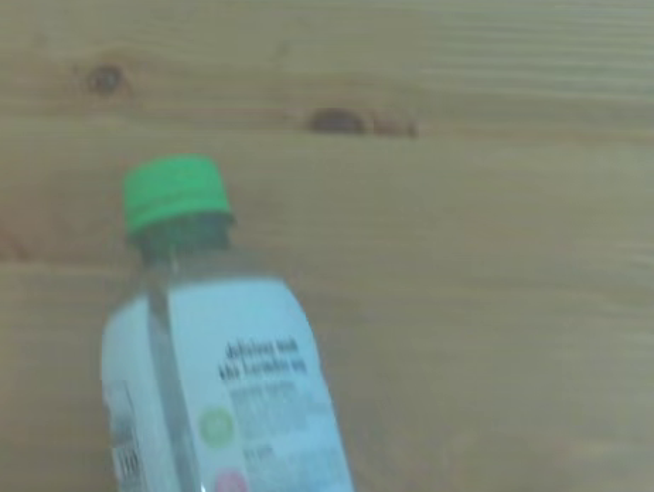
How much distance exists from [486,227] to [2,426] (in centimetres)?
16.5

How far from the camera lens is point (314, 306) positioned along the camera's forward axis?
28.0 cm

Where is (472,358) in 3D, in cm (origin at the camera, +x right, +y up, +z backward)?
(4.6, -3.6, -28.1)

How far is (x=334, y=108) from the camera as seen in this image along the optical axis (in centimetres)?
29.7

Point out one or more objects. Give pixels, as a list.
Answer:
- bottle (220, 407)

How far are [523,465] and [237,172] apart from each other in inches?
5.09

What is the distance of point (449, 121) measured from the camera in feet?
0.98

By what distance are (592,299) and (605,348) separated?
0.02 m

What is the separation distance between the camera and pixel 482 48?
30.9 cm

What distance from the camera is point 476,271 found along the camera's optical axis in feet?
0.94

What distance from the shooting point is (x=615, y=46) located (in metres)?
0.32

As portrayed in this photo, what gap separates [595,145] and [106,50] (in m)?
0.17

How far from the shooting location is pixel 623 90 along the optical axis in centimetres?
31.0

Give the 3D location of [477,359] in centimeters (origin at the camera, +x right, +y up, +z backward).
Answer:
(4.8, -3.6, -28.1)

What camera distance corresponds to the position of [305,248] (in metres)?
0.28
